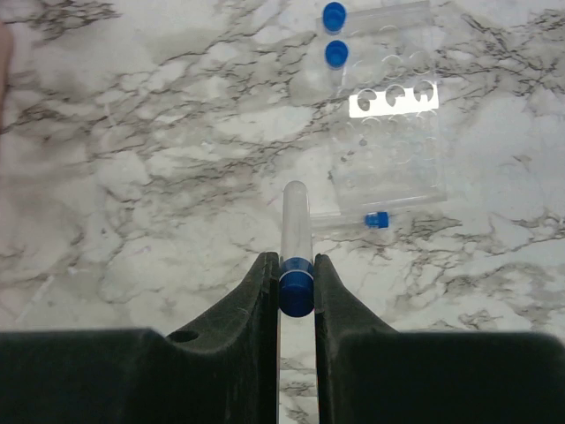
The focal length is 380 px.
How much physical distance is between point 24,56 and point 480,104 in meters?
0.352

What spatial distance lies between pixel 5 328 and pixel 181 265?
17.4 centimetres

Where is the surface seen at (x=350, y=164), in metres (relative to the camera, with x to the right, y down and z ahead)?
(0.054, -0.037, 0.296)

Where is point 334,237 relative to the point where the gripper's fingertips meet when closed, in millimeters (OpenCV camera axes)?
(36, 1, 159)

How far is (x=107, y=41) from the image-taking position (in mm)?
301

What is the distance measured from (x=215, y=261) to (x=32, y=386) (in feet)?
0.960

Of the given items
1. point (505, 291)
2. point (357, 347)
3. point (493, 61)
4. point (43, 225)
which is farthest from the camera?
point (43, 225)

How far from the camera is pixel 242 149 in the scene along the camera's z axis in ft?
0.997

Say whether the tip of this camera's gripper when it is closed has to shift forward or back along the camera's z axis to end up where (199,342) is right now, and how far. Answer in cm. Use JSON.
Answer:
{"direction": "back", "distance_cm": 8.0}

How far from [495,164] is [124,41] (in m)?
0.300

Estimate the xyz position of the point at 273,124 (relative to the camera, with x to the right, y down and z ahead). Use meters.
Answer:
(-0.006, -0.067, 0.298)

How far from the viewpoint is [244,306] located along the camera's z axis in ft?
0.303

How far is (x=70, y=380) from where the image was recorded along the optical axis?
0.033 meters

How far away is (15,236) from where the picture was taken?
33.9 cm

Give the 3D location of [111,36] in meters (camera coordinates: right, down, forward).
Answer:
(-0.129, -0.133, 0.300)

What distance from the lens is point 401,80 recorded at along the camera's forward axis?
0.280 metres

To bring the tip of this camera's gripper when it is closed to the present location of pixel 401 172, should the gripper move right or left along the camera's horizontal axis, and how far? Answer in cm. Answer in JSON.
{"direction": "right", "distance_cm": 8.6}

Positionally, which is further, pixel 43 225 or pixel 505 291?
pixel 43 225

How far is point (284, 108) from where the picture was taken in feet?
0.966

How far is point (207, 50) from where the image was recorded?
0.964 feet

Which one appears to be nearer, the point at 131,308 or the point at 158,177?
the point at 158,177

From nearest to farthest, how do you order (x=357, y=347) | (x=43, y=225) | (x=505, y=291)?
(x=357, y=347)
(x=505, y=291)
(x=43, y=225)

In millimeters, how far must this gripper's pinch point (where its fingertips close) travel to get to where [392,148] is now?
175

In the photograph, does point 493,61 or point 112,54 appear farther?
point 112,54

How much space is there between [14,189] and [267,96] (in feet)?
0.732

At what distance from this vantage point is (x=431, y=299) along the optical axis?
0.307m

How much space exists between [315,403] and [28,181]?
1.006ft
